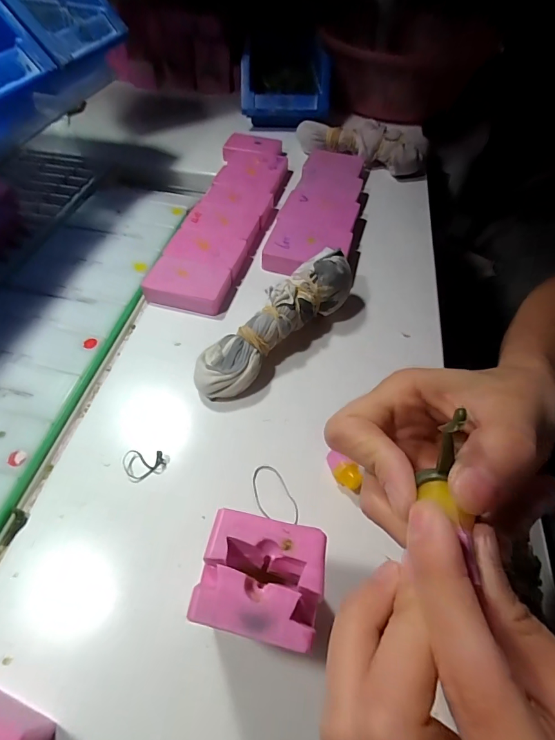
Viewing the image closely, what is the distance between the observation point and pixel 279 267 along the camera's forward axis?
36.2cm

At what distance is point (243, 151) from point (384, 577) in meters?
0.498

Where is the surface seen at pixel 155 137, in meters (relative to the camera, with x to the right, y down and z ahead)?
(-0.173, -0.330, 0.527)

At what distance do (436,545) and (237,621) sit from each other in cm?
8.2

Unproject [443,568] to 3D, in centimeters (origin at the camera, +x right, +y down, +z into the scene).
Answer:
(4.5, 5.3, 10.7)

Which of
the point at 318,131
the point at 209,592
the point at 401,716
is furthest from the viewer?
the point at 318,131

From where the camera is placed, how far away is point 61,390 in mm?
272

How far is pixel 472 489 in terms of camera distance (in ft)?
0.402

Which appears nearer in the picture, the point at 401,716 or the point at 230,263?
the point at 401,716

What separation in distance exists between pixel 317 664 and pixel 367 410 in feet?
0.442

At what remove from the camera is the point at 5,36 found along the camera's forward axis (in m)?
0.270

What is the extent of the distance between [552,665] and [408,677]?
0.145 feet

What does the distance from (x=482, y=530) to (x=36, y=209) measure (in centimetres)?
49.0

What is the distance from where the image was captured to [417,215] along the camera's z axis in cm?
44.2

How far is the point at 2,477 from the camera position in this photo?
0.764 ft

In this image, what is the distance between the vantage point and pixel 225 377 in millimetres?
267

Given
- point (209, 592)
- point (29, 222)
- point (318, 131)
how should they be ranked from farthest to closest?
point (318, 131) > point (29, 222) > point (209, 592)

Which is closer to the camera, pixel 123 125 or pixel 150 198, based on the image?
pixel 150 198

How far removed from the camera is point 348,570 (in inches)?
8.78

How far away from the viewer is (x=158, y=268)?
340 millimetres

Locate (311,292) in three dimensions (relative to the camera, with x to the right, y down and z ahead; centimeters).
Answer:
(2.6, -6.2, 30.2)

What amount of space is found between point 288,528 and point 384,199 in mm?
412

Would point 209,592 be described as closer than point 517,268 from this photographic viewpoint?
Yes
